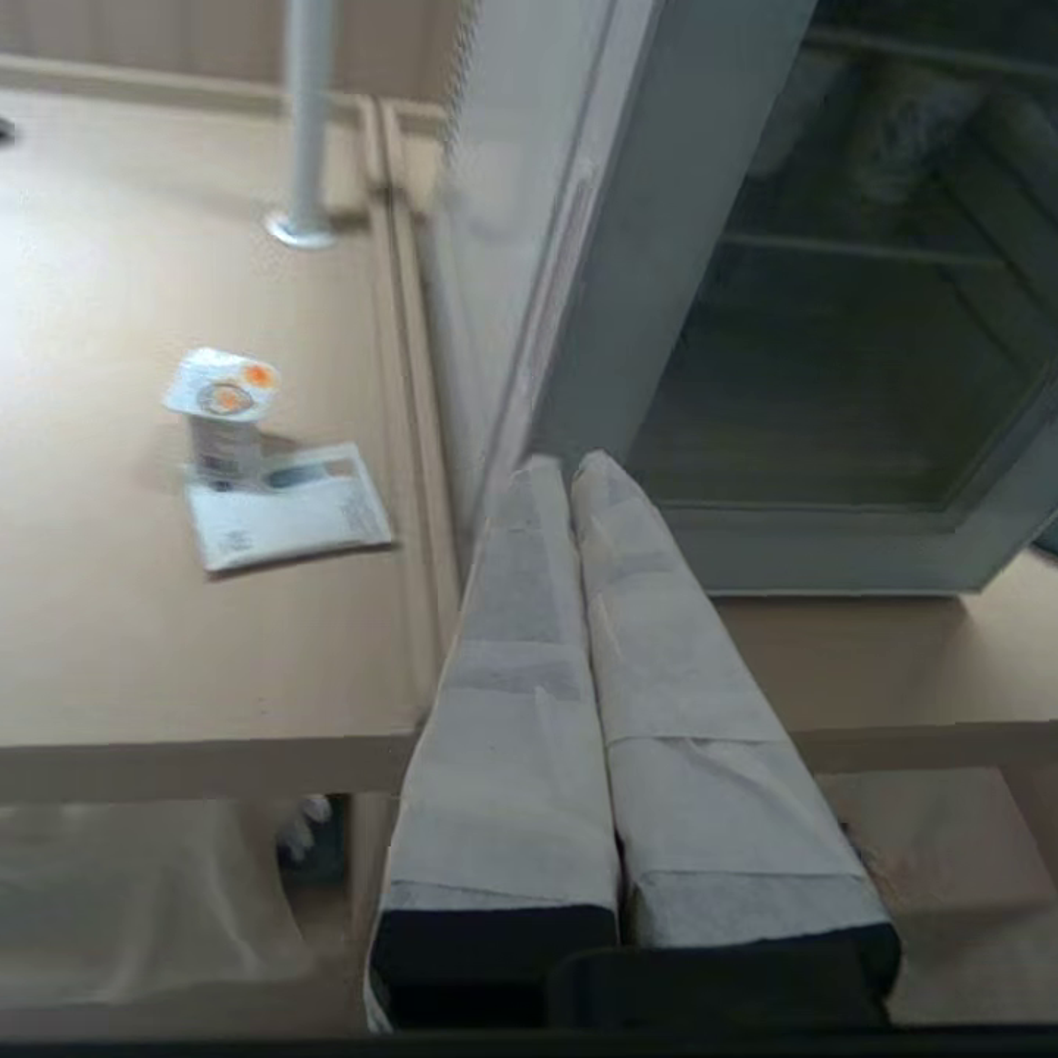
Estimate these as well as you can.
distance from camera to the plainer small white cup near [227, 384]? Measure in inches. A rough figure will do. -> 24 in.
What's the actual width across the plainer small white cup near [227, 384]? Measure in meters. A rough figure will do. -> roughly 0.06 m
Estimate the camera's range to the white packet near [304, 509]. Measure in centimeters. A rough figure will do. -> Estimated at 62 cm.
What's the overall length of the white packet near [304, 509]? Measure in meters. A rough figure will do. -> It measures roughly 0.12 m.
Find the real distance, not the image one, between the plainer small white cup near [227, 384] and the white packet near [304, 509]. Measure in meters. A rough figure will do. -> ~0.09 m
